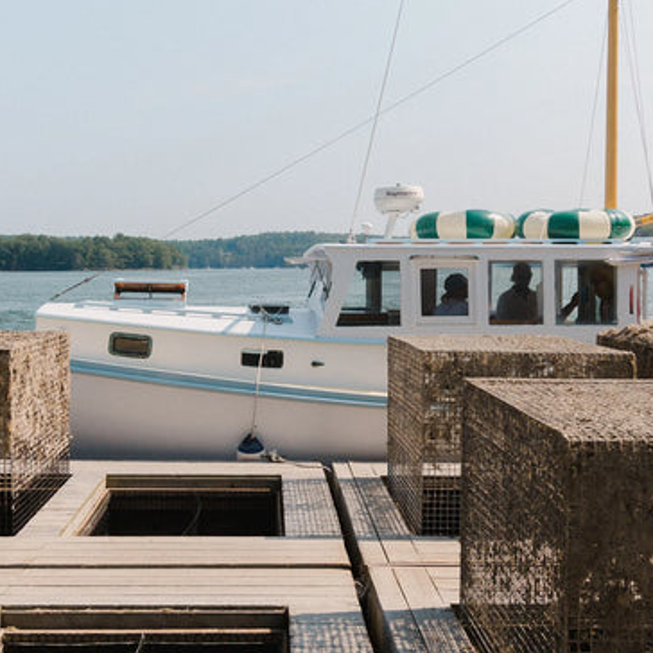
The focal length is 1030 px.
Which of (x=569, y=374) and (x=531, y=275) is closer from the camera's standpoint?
(x=569, y=374)

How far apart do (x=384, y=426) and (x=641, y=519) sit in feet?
23.6

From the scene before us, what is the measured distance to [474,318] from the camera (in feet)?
33.1

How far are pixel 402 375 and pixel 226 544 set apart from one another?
1.69 metres

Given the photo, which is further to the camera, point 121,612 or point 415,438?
point 415,438

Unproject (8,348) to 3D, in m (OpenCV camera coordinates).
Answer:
(-1.87, 0.14, 6.18)

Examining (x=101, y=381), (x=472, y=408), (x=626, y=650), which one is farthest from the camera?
(x=101, y=381)

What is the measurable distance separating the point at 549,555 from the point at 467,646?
1139mm

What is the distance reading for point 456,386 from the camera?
241 inches

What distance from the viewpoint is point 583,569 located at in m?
2.83

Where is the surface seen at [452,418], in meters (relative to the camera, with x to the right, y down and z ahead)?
(0.76, 0.55, 6.09)

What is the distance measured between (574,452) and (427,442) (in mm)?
3239

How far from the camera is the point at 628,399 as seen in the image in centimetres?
386

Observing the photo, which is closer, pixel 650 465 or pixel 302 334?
pixel 650 465

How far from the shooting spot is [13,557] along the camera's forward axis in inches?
221

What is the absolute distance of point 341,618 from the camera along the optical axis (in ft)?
15.1

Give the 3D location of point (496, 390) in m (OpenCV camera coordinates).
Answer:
(0.69, 0.26, 4.13)

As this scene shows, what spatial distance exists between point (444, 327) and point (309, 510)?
3.75m

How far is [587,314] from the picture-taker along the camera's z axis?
33.8 ft

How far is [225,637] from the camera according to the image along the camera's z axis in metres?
4.71

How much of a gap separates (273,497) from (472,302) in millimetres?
3207

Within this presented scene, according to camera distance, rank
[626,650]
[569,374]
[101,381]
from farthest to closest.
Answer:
[101,381] > [569,374] > [626,650]

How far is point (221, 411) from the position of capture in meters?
9.97
